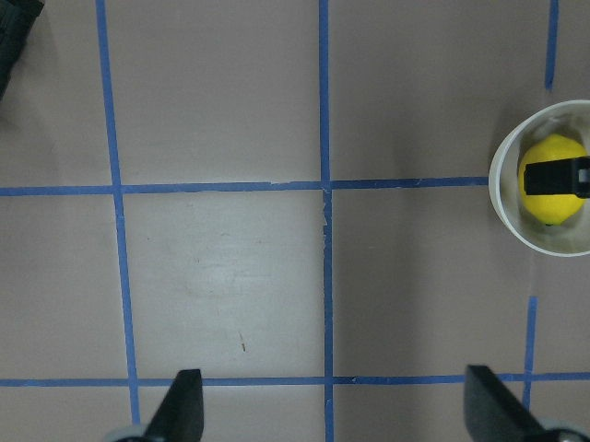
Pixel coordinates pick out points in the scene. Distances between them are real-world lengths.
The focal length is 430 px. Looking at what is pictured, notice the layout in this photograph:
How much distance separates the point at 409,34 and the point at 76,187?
0.410 metres

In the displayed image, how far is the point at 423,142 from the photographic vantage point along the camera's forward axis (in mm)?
477

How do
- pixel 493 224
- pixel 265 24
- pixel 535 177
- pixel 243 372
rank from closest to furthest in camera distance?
pixel 535 177
pixel 265 24
pixel 493 224
pixel 243 372

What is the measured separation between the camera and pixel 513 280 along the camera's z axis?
0.500 metres

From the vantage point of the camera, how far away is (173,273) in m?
0.507

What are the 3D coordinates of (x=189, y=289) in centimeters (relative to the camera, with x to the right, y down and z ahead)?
(-12.9, 8.0, 51.0)

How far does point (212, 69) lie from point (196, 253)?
0.686ft

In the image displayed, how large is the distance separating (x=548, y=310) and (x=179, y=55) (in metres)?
0.516

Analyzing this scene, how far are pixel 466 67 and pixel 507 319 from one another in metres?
0.294

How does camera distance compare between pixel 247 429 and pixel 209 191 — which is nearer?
pixel 209 191

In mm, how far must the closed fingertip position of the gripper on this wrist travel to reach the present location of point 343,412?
413

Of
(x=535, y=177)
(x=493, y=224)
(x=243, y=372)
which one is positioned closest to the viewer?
(x=535, y=177)

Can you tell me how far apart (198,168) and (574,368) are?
1.670 ft

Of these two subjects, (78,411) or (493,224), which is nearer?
(493,224)

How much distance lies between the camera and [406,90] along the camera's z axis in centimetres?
46.8

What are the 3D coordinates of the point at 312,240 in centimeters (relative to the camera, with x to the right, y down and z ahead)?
(1.7, 2.1, 49.7)

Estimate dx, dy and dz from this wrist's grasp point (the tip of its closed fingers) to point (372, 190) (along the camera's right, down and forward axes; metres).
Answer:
(0.073, -0.095, 0.326)

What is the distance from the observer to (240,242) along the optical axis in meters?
0.500

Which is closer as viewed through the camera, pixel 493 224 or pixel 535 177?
pixel 535 177

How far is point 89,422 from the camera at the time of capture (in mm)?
540

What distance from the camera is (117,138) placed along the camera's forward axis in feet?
1.589

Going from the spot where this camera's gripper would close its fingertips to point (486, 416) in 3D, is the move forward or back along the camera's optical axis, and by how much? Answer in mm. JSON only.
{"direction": "back", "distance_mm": 32}

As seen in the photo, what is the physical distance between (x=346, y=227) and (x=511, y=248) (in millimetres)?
193

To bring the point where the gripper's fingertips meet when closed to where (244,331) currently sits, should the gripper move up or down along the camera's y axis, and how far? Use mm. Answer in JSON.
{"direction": "down", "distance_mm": 74}

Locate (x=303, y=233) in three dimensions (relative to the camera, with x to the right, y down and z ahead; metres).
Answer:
(0.007, 0.012, 0.497)

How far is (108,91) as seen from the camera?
18.75 inches

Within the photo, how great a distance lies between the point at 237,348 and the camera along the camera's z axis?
52.0 cm
